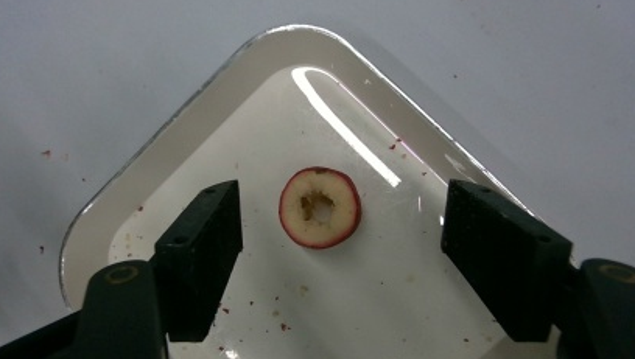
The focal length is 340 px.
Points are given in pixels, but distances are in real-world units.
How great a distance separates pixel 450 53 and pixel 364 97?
0.038m

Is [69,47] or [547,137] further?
[69,47]

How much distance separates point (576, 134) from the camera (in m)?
0.122

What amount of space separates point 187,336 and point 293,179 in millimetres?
62

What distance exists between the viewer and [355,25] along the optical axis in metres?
0.143

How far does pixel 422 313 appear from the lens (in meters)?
0.122

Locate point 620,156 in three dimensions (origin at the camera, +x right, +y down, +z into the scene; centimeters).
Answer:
(10.6, -0.8, 11.9)

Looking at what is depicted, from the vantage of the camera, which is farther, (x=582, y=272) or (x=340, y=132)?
(x=340, y=132)

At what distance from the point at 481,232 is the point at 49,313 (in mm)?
187

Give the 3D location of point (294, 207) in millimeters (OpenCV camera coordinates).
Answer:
(-8, 10, 116)

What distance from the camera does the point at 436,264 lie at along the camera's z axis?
12.3cm

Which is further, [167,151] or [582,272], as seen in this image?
[167,151]

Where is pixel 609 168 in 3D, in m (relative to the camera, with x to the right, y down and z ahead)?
(0.102, -0.004, 0.119)

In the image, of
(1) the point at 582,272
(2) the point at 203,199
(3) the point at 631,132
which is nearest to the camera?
(1) the point at 582,272

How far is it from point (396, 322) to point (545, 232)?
7.2cm

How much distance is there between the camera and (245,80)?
14.0 centimetres

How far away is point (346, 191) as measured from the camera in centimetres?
11.4

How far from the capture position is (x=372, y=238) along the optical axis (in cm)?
12.8

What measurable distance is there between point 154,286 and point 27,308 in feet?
0.494

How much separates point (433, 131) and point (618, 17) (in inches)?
3.25

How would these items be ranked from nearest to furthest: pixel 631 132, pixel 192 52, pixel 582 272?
1. pixel 582 272
2. pixel 631 132
3. pixel 192 52

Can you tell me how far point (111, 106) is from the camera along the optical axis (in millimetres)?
161

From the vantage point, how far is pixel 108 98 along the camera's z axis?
162 millimetres
